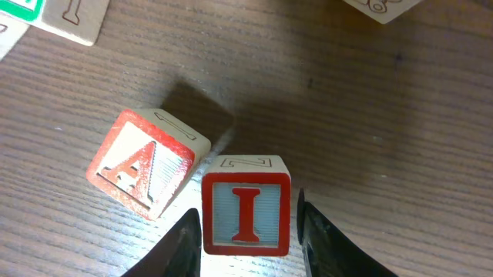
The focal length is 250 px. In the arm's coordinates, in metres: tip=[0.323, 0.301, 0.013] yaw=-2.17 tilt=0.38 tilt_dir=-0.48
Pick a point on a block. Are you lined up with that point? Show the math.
Block: pixel (247, 179)
Where the gripper would land: (243, 229)
Offset right in the picture ≈ 0.002 m
Offset up in the picture ≈ 0.021 m
Picture right, in the arm's axes = (cos(yaw), sin(yaw)) = (cos(-2.17), sin(-2.17)) = (-0.564, -0.826)
Picture up, in the arm's axes = (-sin(yaw), cos(yaw)) = (0.826, -0.564)
Move = offset right * picture right + offset up * picture up = 0.002 * (-0.564, -0.826) + 0.021 * (0.826, -0.564) = (0.016, -0.013) m
Target = tip + move = (0.323, 0.301) + (0.016, -0.013) = (0.339, 0.288) m
Length of the move = sqrt(0.016^2 + (-0.013)^2) = 0.021 m
Lined up (within 0.02 m)? 0.021 >= 0.02, so no
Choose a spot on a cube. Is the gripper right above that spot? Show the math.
Cube: pixel (71, 18)
Where the gripper would land: (243, 229)
Offset right in the picture ≈ -0.065 m
Offset up in the picture ≈ 0.079 m
Picture right, in the arm's axes = (cos(yaw), sin(yaw)) = (cos(-2.17), sin(-2.17)) = (-0.564, -0.826)
Picture up, in the arm's axes = (-sin(yaw), cos(yaw)) = (0.826, -0.564)
Move = offset right * picture right + offset up * picture up = -0.065 * (-0.564, -0.826) + 0.079 * (0.826, -0.564) = (0.102, 0.009) m
Target = tip + move = (0.323, 0.301) + (0.102, 0.009) = (0.425, 0.310) m
Length of the move = sqrt(0.102^2 + 0.009^2) = 0.102 m
Lined up (within 0.02 m)? 0.102 >= 0.02, so no
